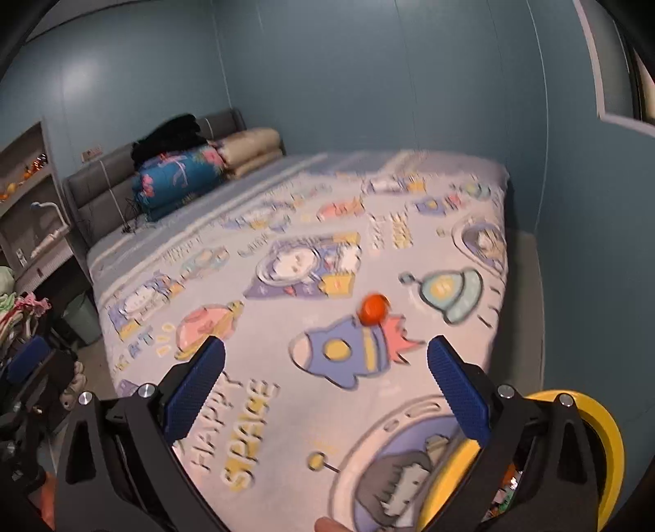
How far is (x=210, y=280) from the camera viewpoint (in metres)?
0.64

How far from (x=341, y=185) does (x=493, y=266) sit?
0.75 metres

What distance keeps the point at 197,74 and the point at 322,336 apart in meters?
2.68

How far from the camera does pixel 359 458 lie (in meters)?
0.24

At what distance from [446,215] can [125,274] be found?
47.73 inches

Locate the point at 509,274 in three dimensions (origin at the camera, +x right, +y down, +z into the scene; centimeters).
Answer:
(94.0, 4.2, 105.6)

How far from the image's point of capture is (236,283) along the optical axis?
0.60 metres

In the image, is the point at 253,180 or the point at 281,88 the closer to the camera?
the point at 253,180

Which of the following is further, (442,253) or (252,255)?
(252,255)

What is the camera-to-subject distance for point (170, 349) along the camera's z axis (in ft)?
1.43

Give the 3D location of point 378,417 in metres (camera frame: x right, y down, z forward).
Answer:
(0.066, 0.196, 0.279)

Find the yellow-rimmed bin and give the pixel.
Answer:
(602,434)

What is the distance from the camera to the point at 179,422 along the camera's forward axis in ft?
0.21

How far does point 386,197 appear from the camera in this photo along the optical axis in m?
0.85

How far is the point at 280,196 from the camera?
1.10 m

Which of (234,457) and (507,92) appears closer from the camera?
(234,457)

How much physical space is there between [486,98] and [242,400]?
1732 mm

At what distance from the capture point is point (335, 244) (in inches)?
25.77
